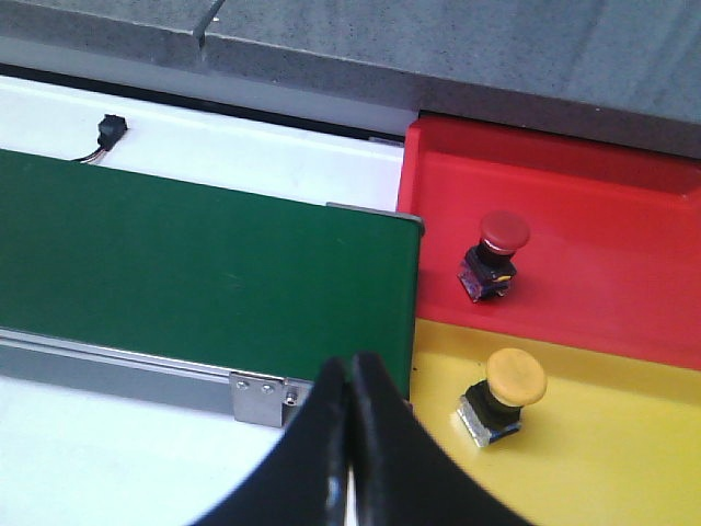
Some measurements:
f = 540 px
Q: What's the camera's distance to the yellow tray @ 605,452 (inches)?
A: ~15.3 inches.
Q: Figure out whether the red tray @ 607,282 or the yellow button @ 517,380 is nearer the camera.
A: The yellow button.
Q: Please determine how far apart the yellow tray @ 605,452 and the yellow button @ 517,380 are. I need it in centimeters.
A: ~11.4 centimeters.
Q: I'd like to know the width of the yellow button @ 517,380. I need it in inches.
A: ~1.4 inches.
